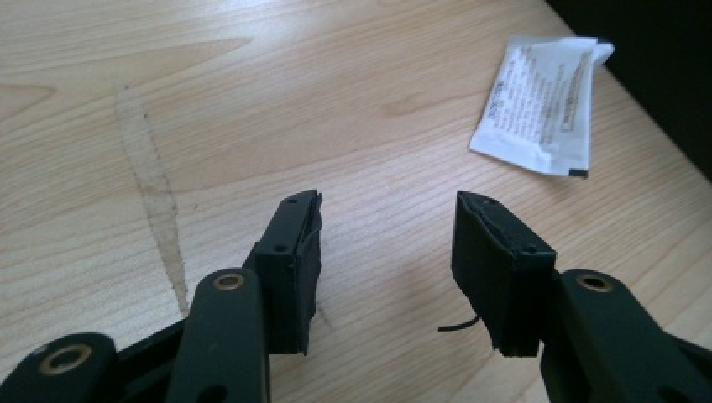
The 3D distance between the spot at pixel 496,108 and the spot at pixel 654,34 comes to 7.5 cm.
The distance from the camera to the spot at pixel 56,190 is 11.6 cm.
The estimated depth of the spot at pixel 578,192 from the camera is 14.6 cm.
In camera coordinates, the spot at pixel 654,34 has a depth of 15.4 cm.
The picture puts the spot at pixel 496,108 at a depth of 15.3 cm.
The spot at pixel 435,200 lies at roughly 13.5 cm from the camera.
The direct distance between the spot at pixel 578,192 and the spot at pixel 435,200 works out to 6.1 cm.
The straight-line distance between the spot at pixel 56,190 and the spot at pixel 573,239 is 18.0 cm.
